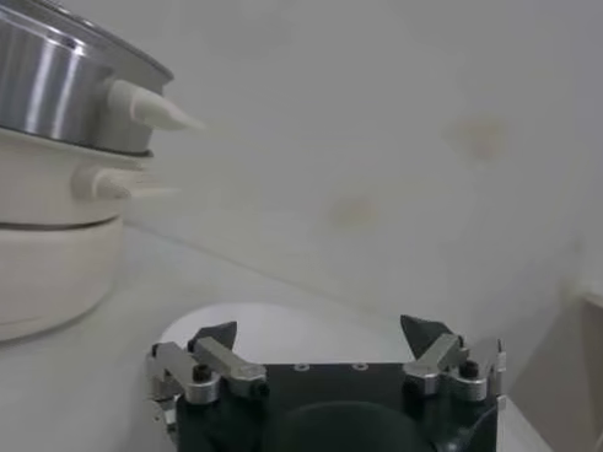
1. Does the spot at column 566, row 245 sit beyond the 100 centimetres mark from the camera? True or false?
false
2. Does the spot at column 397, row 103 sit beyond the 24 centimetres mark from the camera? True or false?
true
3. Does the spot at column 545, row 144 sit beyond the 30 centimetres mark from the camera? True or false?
true
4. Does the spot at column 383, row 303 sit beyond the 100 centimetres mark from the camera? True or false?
false
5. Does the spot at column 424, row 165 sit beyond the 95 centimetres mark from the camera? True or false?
false
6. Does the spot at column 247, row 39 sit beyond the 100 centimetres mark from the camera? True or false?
false
